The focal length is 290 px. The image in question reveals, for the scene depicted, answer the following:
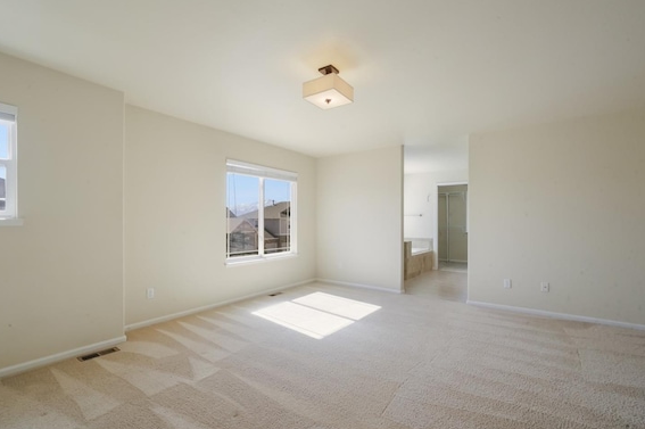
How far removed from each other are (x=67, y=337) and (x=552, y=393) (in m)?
3.97

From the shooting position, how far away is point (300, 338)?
9.92 feet

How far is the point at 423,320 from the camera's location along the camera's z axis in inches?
140

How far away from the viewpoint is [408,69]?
2510mm

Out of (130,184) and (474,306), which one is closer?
(130,184)

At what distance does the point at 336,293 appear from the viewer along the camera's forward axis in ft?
16.0

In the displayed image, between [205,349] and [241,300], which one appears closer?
[205,349]

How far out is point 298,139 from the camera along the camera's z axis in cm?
468

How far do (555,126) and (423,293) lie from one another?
3.03 m

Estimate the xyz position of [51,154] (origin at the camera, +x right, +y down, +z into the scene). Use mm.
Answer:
(-2336, -519, 2611)

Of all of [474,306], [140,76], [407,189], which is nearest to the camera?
[140,76]

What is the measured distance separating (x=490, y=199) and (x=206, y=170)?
4.02m

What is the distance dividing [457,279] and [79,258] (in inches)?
243

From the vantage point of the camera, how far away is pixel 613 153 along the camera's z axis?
3.36 meters

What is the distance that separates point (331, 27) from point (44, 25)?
1948 mm

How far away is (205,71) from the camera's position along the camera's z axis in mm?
2602

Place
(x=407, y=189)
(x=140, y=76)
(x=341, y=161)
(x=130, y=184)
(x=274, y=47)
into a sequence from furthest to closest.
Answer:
1. (x=407, y=189)
2. (x=341, y=161)
3. (x=130, y=184)
4. (x=140, y=76)
5. (x=274, y=47)

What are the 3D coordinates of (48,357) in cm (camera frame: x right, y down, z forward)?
(-233, 122, 254)

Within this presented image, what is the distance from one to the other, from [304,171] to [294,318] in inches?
117

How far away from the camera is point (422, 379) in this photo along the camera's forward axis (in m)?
2.22

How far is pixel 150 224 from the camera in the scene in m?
3.48

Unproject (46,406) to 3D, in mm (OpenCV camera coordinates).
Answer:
(-1821, 1272, 1964)

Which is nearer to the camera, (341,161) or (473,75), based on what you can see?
(473,75)
